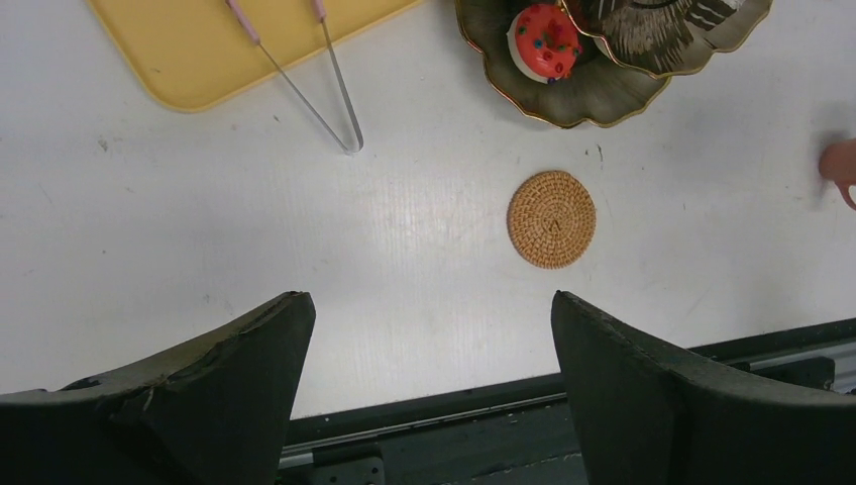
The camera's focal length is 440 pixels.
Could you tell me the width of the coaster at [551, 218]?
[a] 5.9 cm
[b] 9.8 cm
b
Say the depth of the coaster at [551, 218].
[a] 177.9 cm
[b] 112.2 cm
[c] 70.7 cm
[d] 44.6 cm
d
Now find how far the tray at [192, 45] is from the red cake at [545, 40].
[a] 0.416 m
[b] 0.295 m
b
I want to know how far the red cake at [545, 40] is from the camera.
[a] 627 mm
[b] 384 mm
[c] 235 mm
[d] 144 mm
b
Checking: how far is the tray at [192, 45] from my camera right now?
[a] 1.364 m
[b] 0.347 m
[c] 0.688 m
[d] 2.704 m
b
